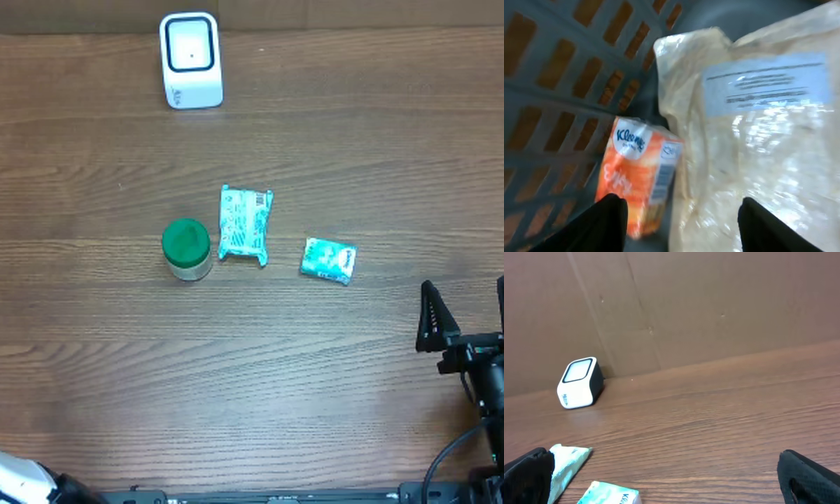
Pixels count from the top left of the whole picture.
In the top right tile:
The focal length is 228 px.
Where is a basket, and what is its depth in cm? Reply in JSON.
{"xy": [533, 91], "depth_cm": 10.6}
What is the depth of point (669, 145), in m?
0.149
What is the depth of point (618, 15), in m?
0.126
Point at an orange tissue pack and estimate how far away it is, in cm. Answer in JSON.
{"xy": [635, 174], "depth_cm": 15.0}
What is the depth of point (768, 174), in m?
0.141
